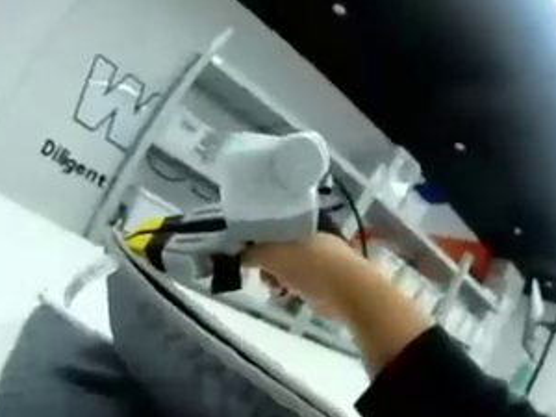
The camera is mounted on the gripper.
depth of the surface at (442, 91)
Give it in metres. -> 2.89
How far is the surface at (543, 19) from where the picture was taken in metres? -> 1.83
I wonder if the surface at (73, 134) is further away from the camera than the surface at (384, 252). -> No
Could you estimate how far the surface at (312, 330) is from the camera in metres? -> 2.73
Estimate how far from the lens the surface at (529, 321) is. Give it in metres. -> 1.70
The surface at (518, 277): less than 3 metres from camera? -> No
